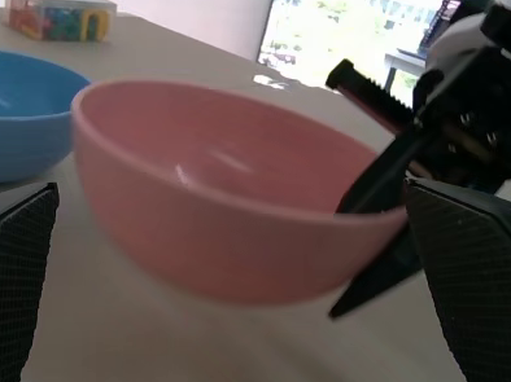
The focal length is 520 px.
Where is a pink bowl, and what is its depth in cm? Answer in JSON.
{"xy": [258, 216], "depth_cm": 14.2}
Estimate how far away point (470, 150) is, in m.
0.160
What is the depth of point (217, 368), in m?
0.203
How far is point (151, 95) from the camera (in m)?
0.249
